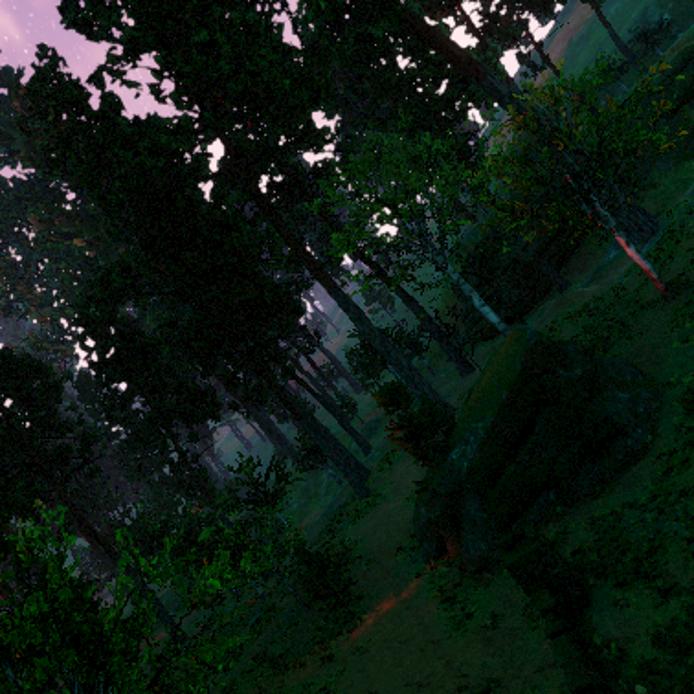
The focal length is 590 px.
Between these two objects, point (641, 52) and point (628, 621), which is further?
point (641, 52)

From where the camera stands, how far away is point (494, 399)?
66.7 feet

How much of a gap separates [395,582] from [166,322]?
984 inches

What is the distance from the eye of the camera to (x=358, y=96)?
4667 cm

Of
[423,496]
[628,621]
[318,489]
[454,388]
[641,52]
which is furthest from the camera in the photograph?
[641,52]

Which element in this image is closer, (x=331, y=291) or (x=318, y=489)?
(x=331, y=291)

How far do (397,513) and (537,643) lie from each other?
14.0 m

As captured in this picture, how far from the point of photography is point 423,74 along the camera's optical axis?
44.9 metres

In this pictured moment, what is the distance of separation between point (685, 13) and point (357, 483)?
59084 mm

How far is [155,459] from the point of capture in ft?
221

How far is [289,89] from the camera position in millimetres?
34410

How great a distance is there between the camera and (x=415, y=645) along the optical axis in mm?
18975

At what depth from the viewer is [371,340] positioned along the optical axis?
1431 inches

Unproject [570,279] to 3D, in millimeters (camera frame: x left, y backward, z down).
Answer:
(-17204, -49076, -5125)

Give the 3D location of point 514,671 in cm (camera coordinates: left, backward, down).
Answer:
(-424, -1548, 841)

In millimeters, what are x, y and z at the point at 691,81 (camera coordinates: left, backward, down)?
(-23309, -44491, -18130)

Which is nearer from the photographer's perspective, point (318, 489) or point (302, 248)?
point (302, 248)

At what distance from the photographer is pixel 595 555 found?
16.8 meters

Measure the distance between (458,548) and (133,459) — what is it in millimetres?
50154

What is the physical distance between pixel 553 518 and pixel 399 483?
1486 cm

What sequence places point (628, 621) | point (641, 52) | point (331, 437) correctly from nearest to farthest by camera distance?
1. point (628, 621)
2. point (331, 437)
3. point (641, 52)

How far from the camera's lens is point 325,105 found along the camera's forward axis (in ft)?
124

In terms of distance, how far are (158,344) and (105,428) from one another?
29.2 m
